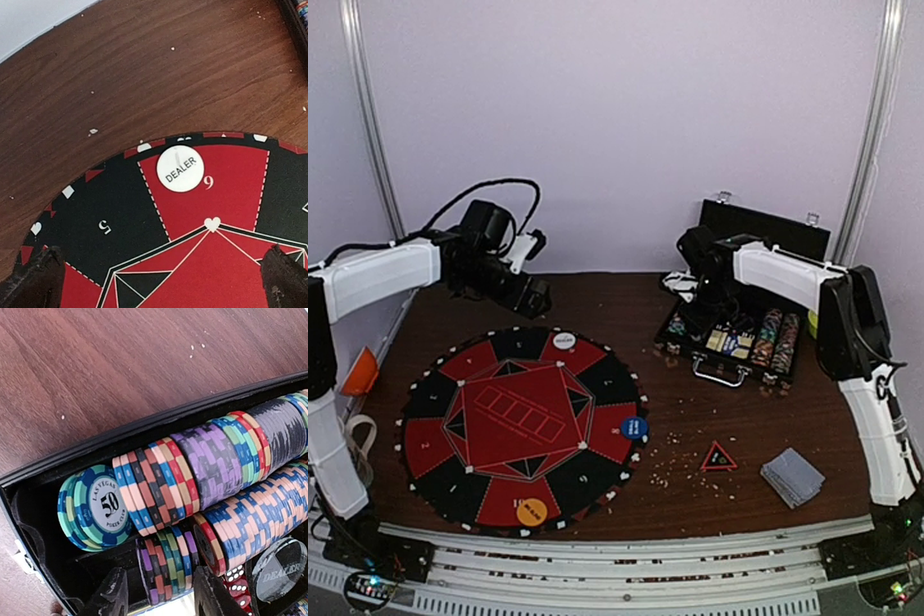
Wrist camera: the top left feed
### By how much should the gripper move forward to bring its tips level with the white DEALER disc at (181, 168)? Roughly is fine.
Approx. 6 inches.

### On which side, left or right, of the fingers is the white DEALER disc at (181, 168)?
Right.

